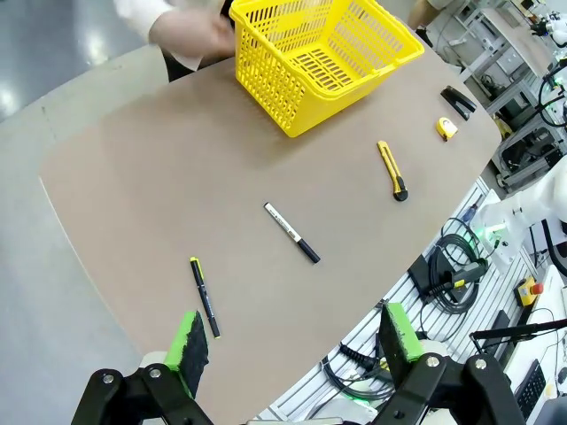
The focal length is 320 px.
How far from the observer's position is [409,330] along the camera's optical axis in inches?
4.41

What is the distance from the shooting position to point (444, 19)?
9.653ft

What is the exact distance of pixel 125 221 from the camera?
48.8cm

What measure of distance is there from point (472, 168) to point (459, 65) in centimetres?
265.4

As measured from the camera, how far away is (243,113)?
2.022 feet

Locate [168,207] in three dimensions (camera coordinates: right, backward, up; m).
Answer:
(-0.190, -0.518, 0.013)

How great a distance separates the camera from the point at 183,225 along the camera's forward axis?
0.52 metres

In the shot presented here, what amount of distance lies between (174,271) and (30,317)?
114.5 cm

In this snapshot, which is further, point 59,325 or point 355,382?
point 59,325

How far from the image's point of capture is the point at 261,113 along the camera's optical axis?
62.9 cm

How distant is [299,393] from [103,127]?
66.3 centimetres

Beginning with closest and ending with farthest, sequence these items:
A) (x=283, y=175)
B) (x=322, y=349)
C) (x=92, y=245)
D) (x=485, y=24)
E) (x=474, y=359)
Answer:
(x=474, y=359) < (x=92, y=245) < (x=322, y=349) < (x=283, y=175) < (x=485, y=24)

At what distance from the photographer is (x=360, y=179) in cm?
64.7

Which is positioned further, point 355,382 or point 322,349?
point 355,382

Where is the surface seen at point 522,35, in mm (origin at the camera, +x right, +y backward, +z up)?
(1725, -1555, 1289)

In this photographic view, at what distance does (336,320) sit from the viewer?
53.6 centimetres

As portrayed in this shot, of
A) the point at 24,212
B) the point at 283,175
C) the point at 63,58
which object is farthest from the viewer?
the point at 63,58

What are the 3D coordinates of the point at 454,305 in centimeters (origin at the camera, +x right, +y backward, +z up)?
(48.2, -78.0, -24.9)

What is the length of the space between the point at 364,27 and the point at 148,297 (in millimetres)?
714

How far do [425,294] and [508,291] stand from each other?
1.366 feet

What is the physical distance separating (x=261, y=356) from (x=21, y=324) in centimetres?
126.7

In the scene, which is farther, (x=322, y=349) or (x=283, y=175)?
(x=283, y=175)

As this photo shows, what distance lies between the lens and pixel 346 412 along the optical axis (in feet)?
1.84
